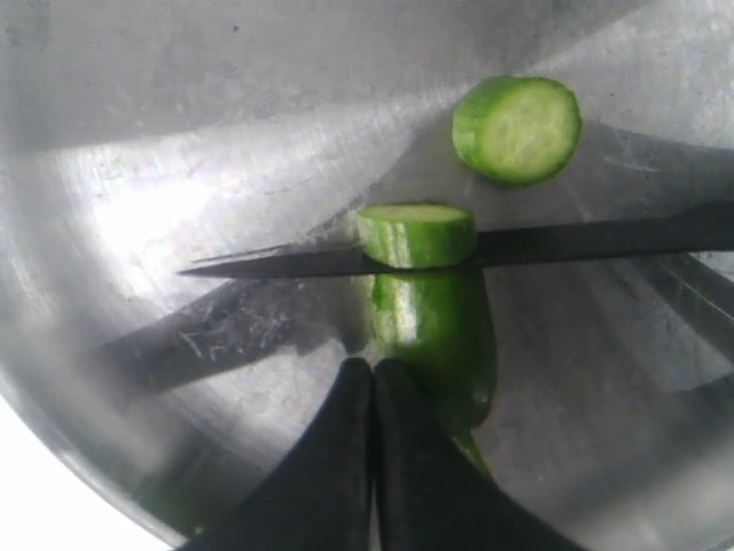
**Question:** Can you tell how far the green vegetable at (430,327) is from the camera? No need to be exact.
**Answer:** Looks like 5 inches.

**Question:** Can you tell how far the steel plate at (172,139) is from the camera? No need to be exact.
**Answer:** Looks like 5 inches.

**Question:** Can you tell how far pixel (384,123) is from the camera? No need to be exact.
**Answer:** Looks like 5 inches.

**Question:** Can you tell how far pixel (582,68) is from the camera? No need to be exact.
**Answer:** Looks like 5 inches.

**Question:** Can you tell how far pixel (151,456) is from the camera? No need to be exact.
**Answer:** Looks like 5 inches.

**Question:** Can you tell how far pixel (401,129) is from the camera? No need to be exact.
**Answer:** Looks like 5 inches.

